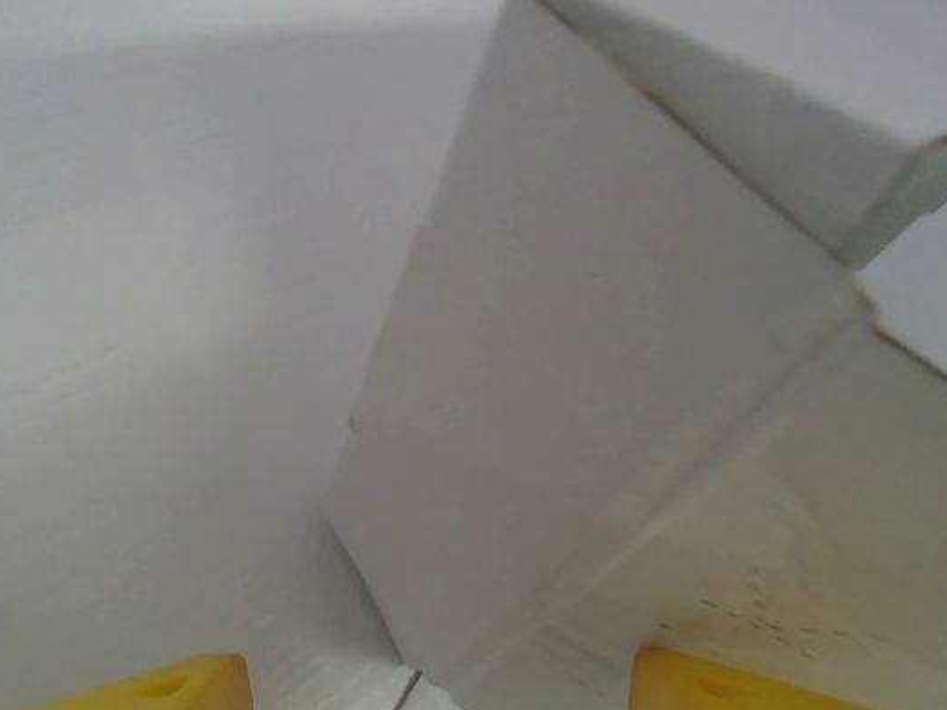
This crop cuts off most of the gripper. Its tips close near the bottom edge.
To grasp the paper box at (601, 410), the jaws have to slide right.
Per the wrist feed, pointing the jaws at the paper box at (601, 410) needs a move up.
